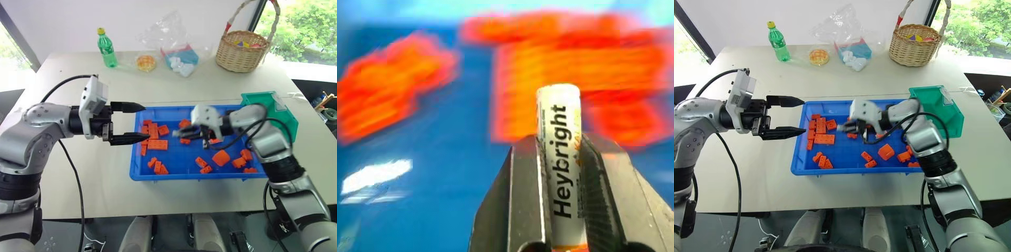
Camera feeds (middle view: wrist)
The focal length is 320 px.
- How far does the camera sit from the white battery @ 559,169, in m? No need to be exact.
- 0.09 m.
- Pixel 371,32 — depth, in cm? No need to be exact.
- 19 cm.
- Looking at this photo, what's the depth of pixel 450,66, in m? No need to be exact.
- 0.19 m.
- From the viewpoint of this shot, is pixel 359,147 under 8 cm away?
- No.
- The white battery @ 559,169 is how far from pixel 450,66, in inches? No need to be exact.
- 5 in.
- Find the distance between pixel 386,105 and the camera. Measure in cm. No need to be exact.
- 17 cm.
